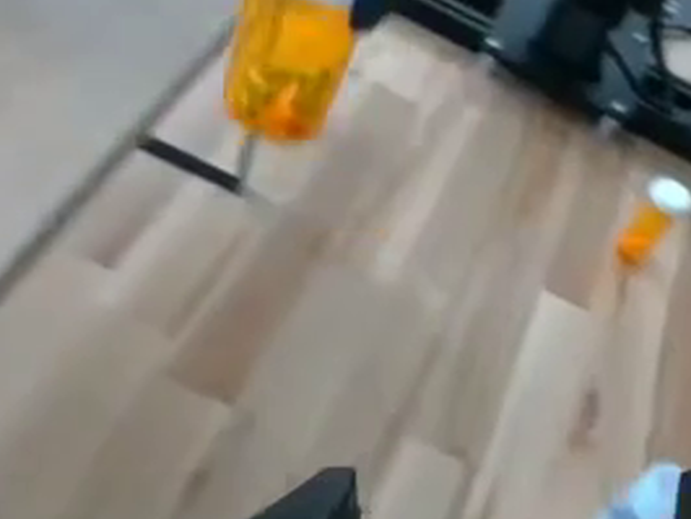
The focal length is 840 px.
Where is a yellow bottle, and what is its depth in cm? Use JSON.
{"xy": [668, 203], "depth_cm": 54.7}
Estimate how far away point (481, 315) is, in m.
0.520
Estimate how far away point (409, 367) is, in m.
0.481
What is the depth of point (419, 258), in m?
0.529
